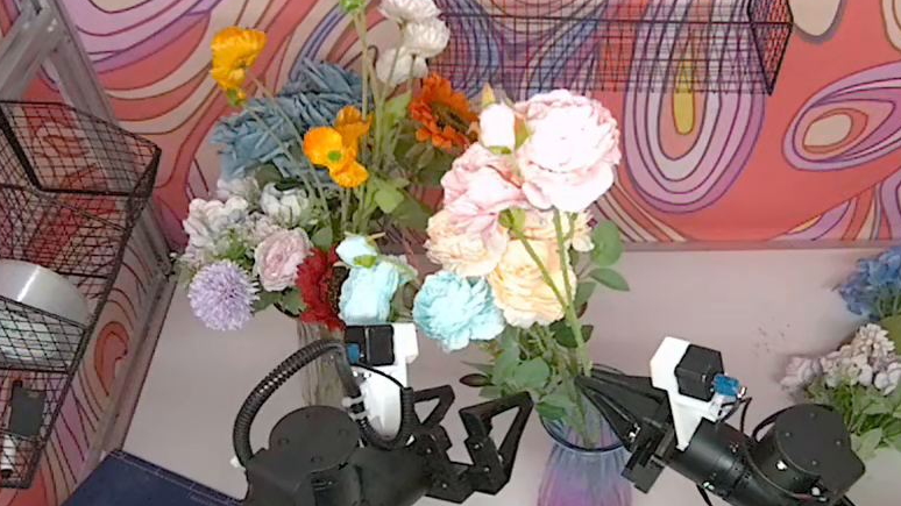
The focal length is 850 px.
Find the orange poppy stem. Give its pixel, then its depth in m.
(333, 147), 0.723 m
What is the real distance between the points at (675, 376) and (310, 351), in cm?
27.0
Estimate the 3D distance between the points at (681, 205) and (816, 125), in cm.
21.2
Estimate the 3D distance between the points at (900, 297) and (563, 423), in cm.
53.6
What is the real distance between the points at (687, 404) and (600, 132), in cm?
23.5
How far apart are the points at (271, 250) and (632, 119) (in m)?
0.55
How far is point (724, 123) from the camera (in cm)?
115.3
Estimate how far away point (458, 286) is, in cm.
67.6
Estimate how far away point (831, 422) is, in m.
0.64
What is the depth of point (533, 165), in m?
0.51
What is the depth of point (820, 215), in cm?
126.1
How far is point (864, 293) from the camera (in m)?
1.16
